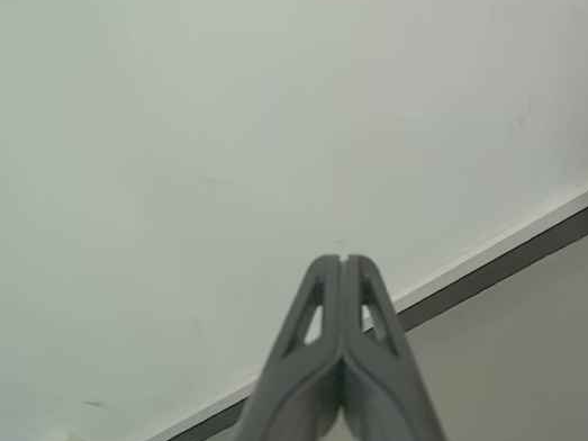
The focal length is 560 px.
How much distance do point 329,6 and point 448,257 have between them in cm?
37.5

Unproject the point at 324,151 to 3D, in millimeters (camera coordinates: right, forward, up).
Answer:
(36, 698, 87)

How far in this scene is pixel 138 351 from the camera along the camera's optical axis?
913mm

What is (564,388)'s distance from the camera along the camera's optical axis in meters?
0.597

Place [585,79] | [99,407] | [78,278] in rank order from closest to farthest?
[585,79], [78,278], [99,407]

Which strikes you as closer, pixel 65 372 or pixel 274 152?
pixel 274 152

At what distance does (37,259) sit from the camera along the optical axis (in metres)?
0.825

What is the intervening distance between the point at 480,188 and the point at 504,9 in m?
0.224

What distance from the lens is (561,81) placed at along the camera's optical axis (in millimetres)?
624

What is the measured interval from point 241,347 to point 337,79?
465mm

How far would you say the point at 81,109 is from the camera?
69.6cm

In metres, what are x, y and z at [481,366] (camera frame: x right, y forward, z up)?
(0.247, 0.704, -0.194)

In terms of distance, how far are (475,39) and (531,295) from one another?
35.2 cm

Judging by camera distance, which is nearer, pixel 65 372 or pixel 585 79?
pixel 585 79

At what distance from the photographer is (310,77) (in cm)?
64.9

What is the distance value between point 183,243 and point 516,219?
1.525ft

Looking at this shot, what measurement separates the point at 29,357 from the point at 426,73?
77.6 centimetres

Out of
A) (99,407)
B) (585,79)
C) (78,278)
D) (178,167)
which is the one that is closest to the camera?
(585,79)

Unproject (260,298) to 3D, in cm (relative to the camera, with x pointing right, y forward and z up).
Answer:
(-5.3, 83.4, -11.8)

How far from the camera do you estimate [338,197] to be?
73.2cm

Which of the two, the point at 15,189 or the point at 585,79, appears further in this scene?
the point at 15,189

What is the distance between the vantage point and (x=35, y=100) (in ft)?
2.282

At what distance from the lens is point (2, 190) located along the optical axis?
0.769 meters
